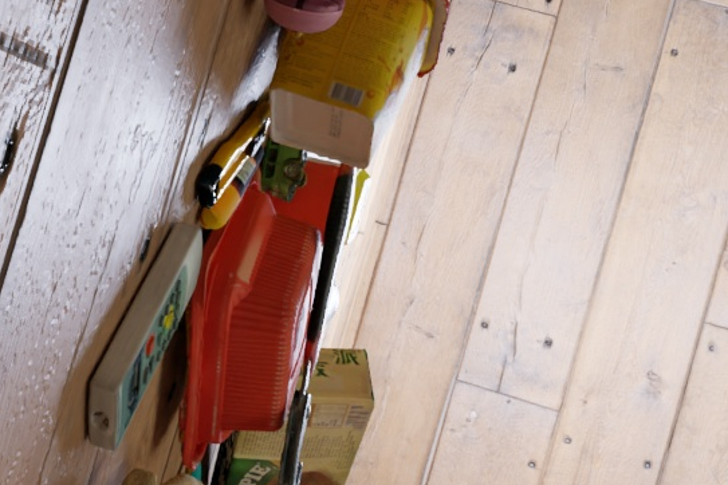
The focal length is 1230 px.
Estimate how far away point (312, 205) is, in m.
1.023
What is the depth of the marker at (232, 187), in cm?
84.4
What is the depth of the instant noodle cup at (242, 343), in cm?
88.4
